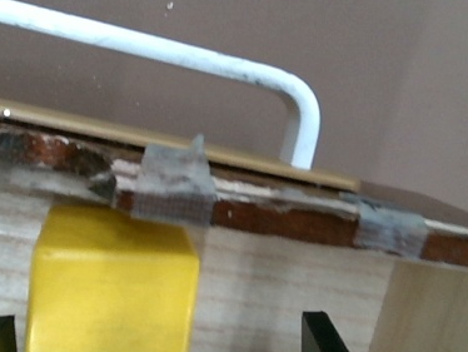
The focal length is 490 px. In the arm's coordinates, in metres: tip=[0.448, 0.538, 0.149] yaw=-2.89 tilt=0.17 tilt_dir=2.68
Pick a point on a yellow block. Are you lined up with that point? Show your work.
Yellow block: at (111, 307)
Spot straight below the gripper: (160, 322)
Gap right in the picture: about -0.015 m
Gap up in the picture: about 0.017 m
Picture right, in the arm's axes = (cos(yaw), sin(yaw)) = (cos(-2.89), sin(-2.89)) = (-0.969, -0.249)
Picture up, in the arm's axes = (-sin(yaw), cos(yaw)) = (0.249, -0.969)
Move = gap right * picture right + gap up * picture up = -0.015 * (-0.969, -0.249) + 0.017 * (0.249, -0.969) = (0.019, -0.013) m
Target = tip + move = (0.448, 0.538) + (0.019, -0.013) = (0.467, 0.525) m
Distance to move = sqrt(0.019^2 + (-0.013)^2) = 0.023 m
Lined up (within 0.02 m)? 0.023 >= 0.02, so no
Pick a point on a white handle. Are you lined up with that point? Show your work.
White handle: at (78, 33)
Spot straight below the gripper: (160, 322)
Gap right in the picture: about -0.022 m
Gap up in the picture: about 0.095 m
Picture right, in the arm's axes = (cos(yaw), sin(yaw)) = (cos(-2.89), sin(-2.89)) = (-0.969, -0.249)
Picture up, in the arm's axes = (-sin(yaw), cos(yaw)) = (0.249, -0.969)
Move = gap right * picture right + gap up * picture up = -0.022 * (-0.969, -0.249) + 0.095 * (0.249, -0.969) = (0.045, -0.087) m
Target = tip + move = (0.448, 0.538) + (0.045, -0.087) = (0.493, 0.451) m
Distance to move = sqrt(0.045^2 + (-0.087)^2) = 0.098 m
Lined up (within 0.02 m)? 0.098 >= 0.02, so no
